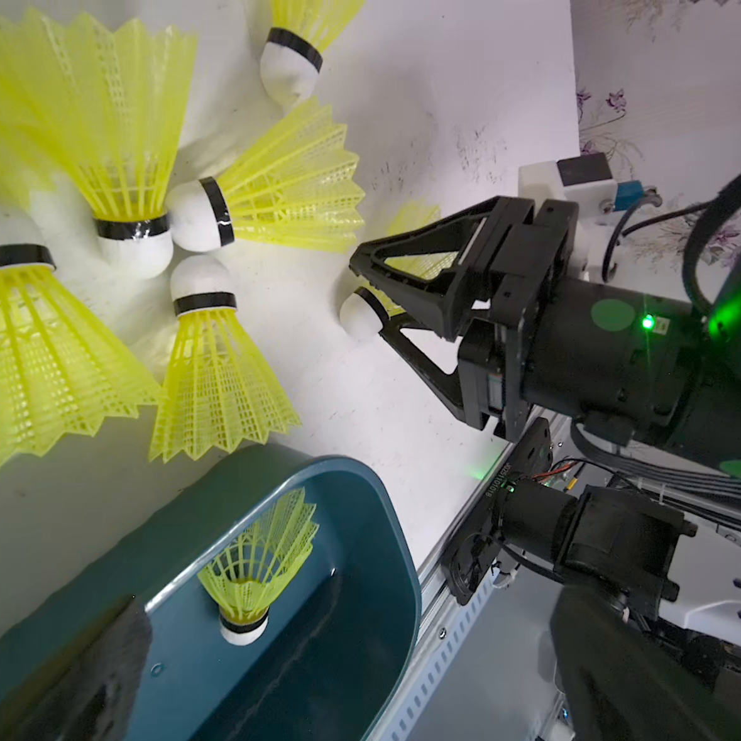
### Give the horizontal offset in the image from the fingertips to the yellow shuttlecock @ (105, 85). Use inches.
From here, 2.9 in left.

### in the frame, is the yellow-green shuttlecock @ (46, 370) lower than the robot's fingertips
No.

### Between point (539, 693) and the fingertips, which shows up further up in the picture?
The fingertips are further up in the picture.

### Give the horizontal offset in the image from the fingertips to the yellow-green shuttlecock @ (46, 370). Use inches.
From here, 3.7 in left.

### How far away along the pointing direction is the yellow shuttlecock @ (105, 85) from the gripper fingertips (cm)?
Roughly 8.5 cm.

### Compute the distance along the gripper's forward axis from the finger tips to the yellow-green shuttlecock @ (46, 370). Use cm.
5.2 cm along the approach axis.

